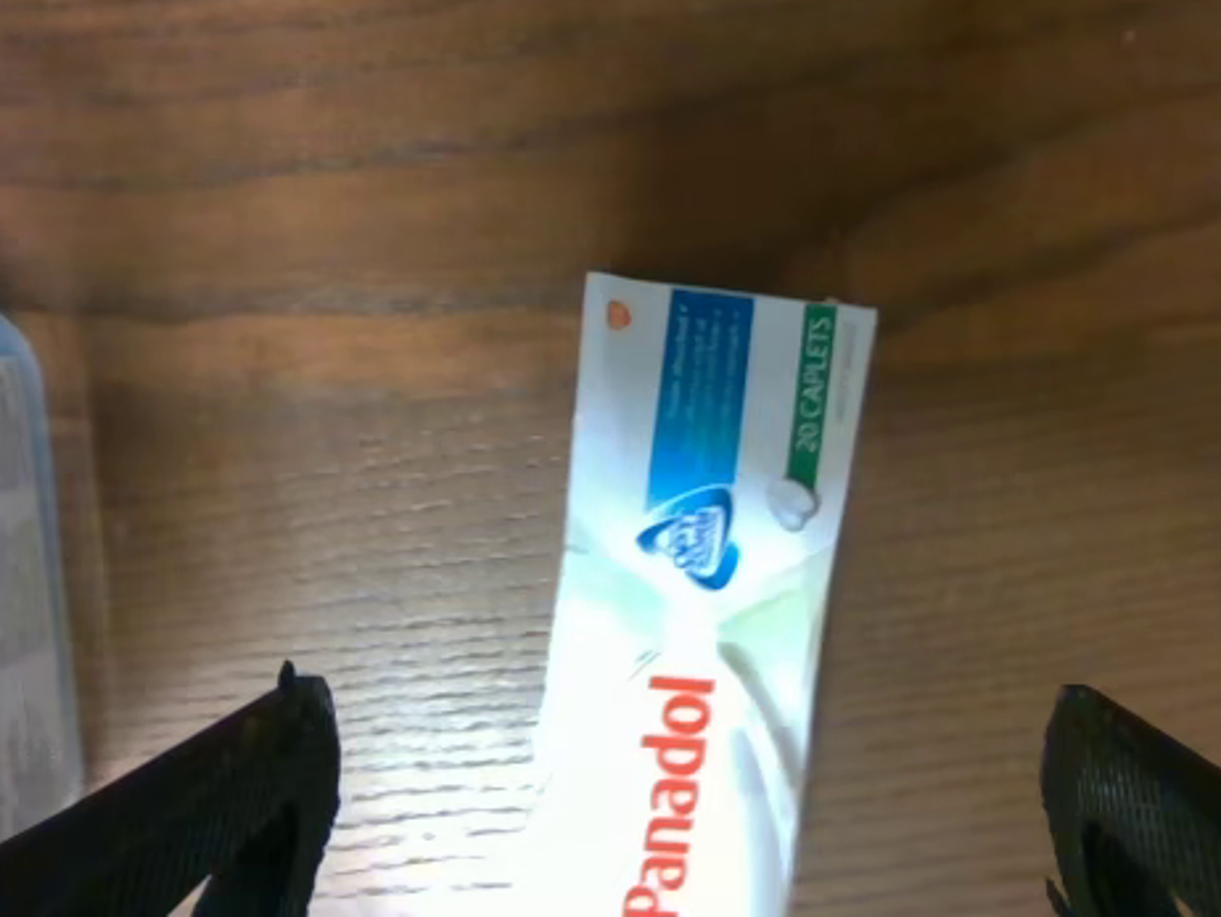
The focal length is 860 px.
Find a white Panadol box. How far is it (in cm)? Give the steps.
Pixel: (722, 373)
Edge pixels: (559, 592), (821, 625)
Apparent size = √((821 − 559)² + (625 − 592)²) = 264 px
Real size ≈ 4.6 cm
Distance = focal length × real size ÷ apparent size = 860 × 4.6 ÷ 264 = 15.0 cm
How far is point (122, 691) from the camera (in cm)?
17.6
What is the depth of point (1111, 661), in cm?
18.0
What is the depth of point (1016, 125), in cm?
17.1
